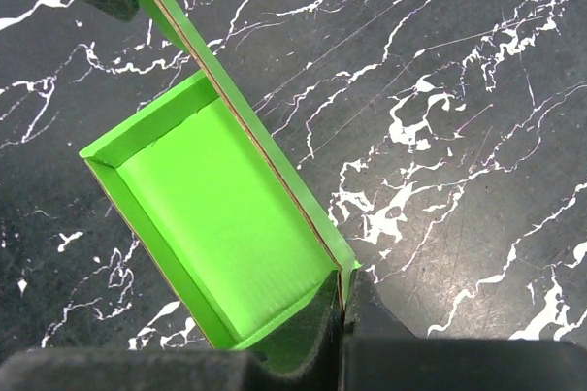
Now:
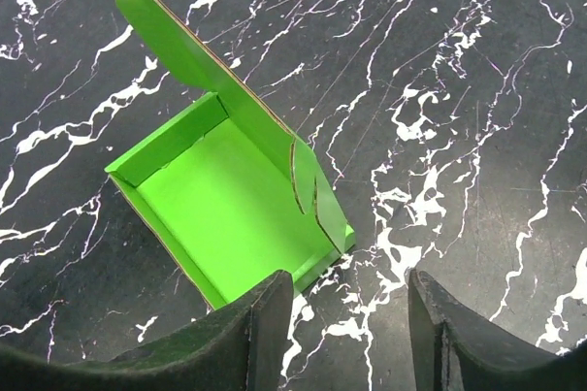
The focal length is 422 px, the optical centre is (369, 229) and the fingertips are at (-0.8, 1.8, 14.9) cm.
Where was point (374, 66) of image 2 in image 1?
[398, 36]
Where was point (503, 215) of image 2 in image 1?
[455, 265]
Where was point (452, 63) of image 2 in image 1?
[486, 67]
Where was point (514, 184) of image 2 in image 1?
[483, 237]
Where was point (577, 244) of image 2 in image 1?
[514, 324]
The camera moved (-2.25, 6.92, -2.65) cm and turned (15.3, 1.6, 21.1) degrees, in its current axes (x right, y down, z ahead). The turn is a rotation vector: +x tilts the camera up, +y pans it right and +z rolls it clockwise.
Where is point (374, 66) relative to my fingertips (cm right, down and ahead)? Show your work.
Same point in image 1: (398, 36)
Lens distortion: small
Without the rotation = (398, 36) rotated by (-15.3, -1.6, -21.1) degrees = (338, 162)
Shift in y = 162 - 66 = 96 px
Pixels from centre = 162 - 229 = -67 px
Depth = (focal length * move down - pixels from centre * move ahead) / shift = (422 * 6.92 - (-67) * (-2.65)) / 96 = (2920.24 - 177.55) / 96 = 2742.69 / 96 = 28.6 cm
Right of the camera = (x - centre x) * depth / focal length = (374 - 369) * 28.6 / 422 = 0.3 cm
Down from the camera = (y - centre y) * depth / focal length = (66 - 229) * 28.6 / 422 = -11.0 cm
From the fingertips = (right, down, depth) - fingertips = (0.3, -11.0, 28.6) - (-0.8, 1.8, 14.9) = (1.1, -12.8, 13.7) cm
Between the fingers? no
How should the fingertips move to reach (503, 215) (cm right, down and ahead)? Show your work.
Same point in image 1: (455, 265)
Lens distortion: small
Without the rotation = (455, 265) rotated by (-15.3, -1.6, -21.1) degrees = (476, 347)
Shift in y = 347 - 215 = 132 px
Pixels from centre = 347 - 229 = 118 px
Depth = (focal length * move down - pixels from centre * move ahead) / shift = (422 * 6.92 - 118 * (-2.65)) / 132 = (2920.24 - (-312.7)) / 132 = 3232.94 / 132 = 24.5 cm
Right of the camera = (x - centre x) * depth / focal length = (503 - 369) * 24.5 / 422 = 7.8 cm
Down from the camera = (y - centre y) * depth / focal length = (215 - 229) * 24.5 / 422 = -0.8 cm
From the fingertips = (right, down, depth) - fingertips = (7.8, -0.8, 24.5) - (-0.8, 1.8, 14.9) = (8.6, -2.6, 9.6) cm
Between the fingers? no
